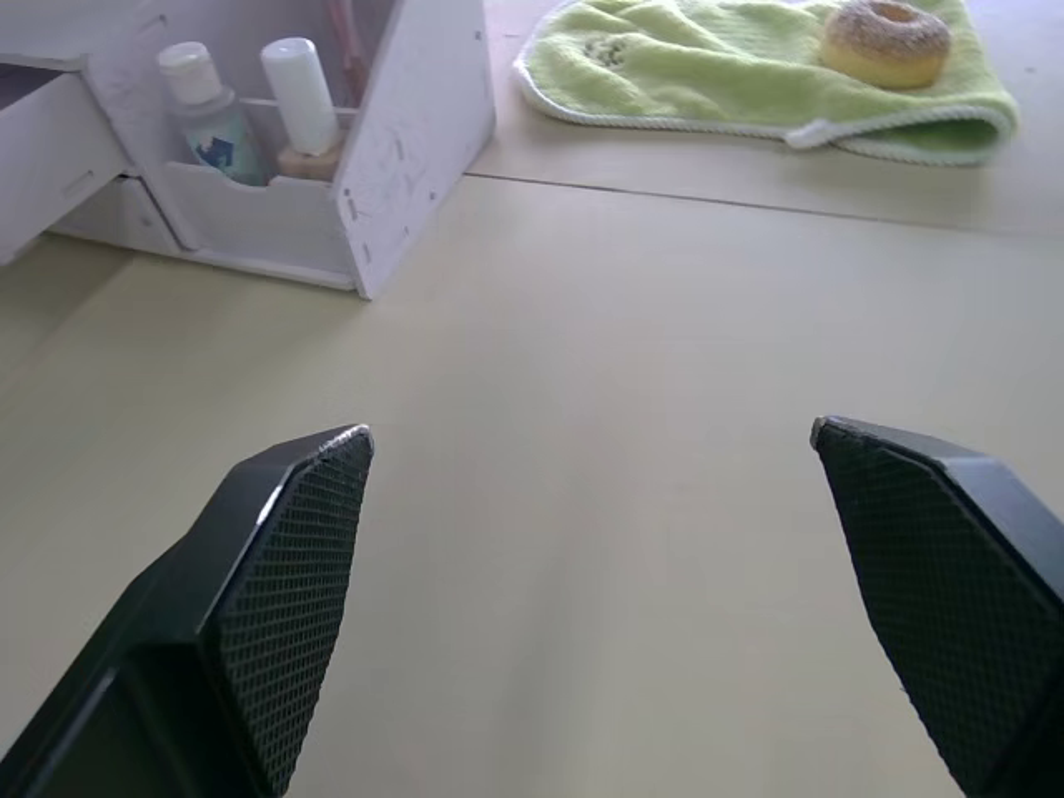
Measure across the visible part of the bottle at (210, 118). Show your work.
True size: about 2.9 cm
Edge pixels: (181, 131), (238, 106)
Size in pixels = sqrt((238 - 181)^2 + (131 - 106)^2) = 62 px
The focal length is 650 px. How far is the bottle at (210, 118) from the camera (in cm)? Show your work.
Depth = focal length * true size / size in pixels = 650 * 2.9 / 62 = 30.4 cm
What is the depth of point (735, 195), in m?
0.393
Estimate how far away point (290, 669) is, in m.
0.068
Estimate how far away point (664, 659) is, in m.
0.217
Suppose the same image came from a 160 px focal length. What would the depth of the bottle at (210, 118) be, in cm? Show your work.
Depth = focal length * true size / size in pixels = 160 * 2.9 / 62 = 7.5 cm
